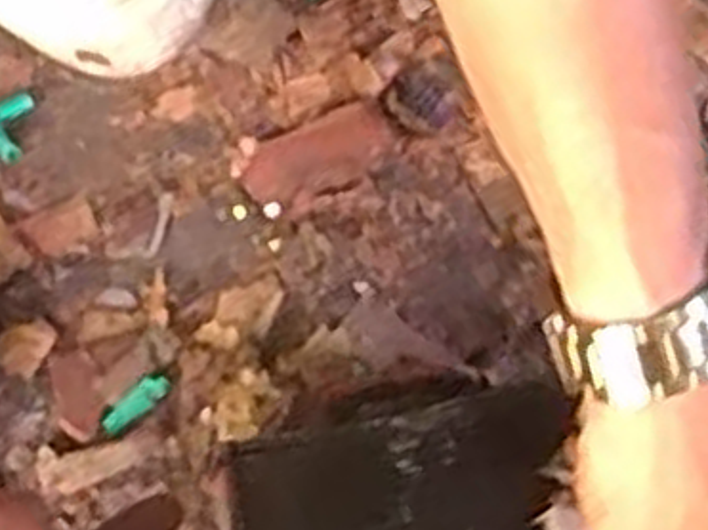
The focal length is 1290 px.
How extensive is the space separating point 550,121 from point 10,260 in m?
0.281

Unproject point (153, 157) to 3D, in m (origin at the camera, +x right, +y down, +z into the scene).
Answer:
(-0.084, -0.045, 0.537)

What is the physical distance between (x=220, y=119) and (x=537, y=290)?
0.494 feet

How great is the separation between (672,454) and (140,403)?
0.772 feet

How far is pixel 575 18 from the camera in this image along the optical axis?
30.0 cm

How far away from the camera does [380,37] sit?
56.1 cm

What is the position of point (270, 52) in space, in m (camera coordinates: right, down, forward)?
(-0.037, -0.092, 0.553)

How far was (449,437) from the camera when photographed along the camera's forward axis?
411mm

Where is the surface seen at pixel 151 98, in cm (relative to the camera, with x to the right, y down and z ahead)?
(-8.7, -7.2, 54.7)

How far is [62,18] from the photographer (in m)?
0.524

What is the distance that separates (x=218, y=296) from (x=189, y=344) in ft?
0.079

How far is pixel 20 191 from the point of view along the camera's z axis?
1.730 feet

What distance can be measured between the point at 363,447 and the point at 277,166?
0.556 feet

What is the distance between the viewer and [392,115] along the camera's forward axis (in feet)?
1.806

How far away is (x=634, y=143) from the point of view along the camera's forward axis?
30.3cm

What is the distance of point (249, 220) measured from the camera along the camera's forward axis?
1.757ft

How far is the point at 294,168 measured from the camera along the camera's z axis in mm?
544

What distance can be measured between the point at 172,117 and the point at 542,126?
0.265 meters
